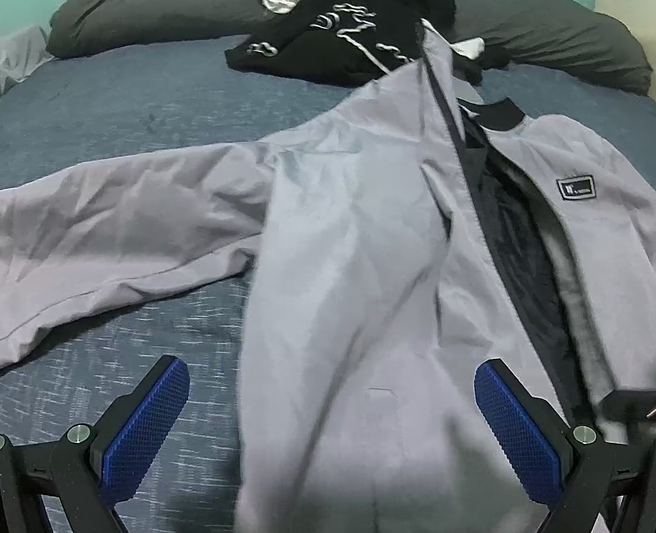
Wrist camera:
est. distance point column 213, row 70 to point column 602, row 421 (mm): 664
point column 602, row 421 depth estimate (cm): 16
